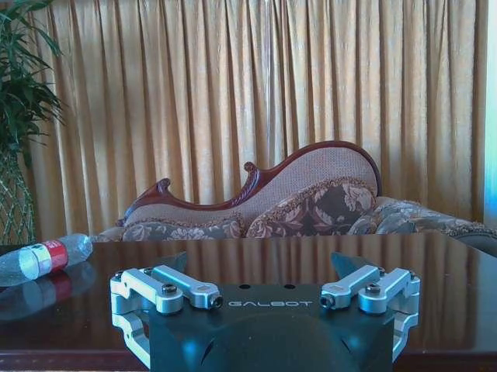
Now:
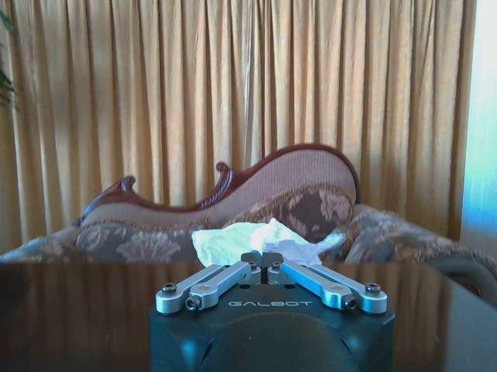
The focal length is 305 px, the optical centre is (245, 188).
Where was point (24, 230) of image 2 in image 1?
[69, 231]
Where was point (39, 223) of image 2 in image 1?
[82, 225]
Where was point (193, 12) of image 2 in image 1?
[215, 25]
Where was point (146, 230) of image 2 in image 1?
[184, 227]
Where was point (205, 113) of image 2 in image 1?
[230, 118]
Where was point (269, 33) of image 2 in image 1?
[287, 40]
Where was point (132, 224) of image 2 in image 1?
[170, 222]
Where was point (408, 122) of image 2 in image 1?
[426, 116]
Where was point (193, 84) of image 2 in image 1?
[218, 92]
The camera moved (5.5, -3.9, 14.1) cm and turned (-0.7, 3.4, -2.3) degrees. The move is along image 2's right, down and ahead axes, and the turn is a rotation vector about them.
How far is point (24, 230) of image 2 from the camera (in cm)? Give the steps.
Match in image 1: (69, 231)
Lens distortion: small
With the camera's turn undone = (69, 231) rotated by (0.7, -3.4, 2.3) degrees = (43, 221)
Parallax in x = 43 - 24 = 19 px
Pixels from centre = 43 - 245 = -202 px
Depth = (focal length * move right - pixels from centre * move ahead) / parallax = (305 * 5.5 - (-202) * 14.1) / 19 = (1677.5 - (-2848.2)) / 19 = 4525.7 / 19 = 238.2 cm
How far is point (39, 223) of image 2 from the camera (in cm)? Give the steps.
Match in image 1: (82, 225)
Lens distortion: small
With the camera's turn undone = (82, 225) rotated by (0.7, -3.4, 2.3) degrees = (57, 215)
Parallax in x = 57 - 39 = 18 px
Pixels from centre = 57 - 245 = -188 px
Depth = (focal length * move right - pixels from centre * move ahead) / parallax = (305 * 5.5 - (-188) * 14.1) / 18 = (1677.5 - (-2650.8)) / 18 = 4328.3 / 18 = 240.5 cm
